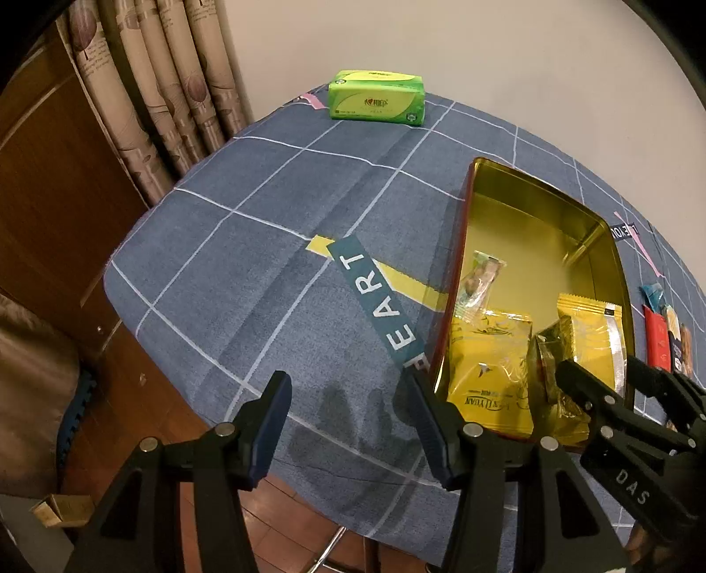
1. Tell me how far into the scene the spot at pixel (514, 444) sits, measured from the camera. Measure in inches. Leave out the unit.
3
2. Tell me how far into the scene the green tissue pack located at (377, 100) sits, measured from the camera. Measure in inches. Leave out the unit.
12
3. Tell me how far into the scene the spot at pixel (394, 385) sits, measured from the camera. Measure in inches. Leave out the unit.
7
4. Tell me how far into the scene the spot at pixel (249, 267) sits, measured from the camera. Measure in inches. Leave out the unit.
9
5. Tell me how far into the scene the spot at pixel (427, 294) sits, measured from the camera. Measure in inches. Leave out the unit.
8
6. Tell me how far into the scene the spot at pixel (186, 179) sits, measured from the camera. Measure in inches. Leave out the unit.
11
